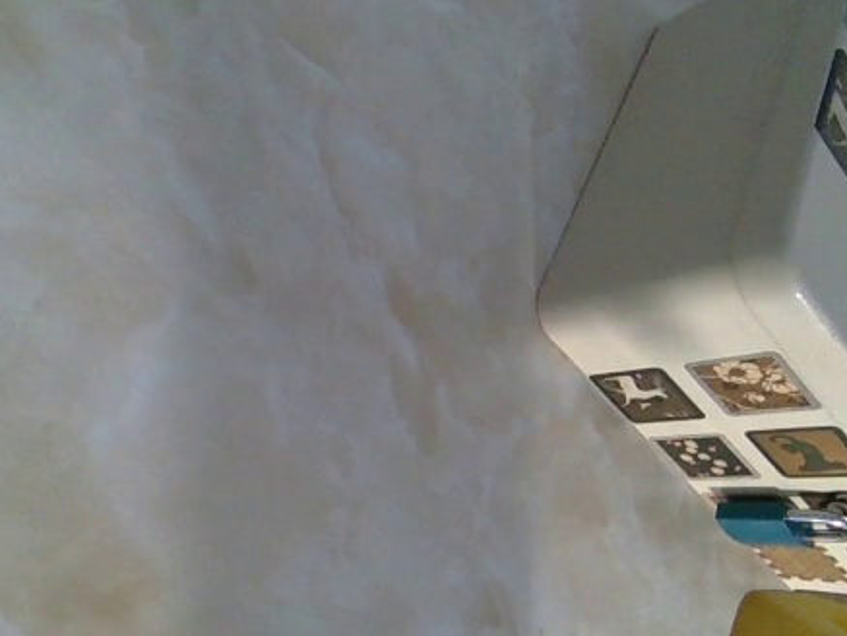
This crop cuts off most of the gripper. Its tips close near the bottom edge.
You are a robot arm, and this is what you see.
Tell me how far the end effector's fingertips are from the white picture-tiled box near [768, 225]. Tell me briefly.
16 cm away.
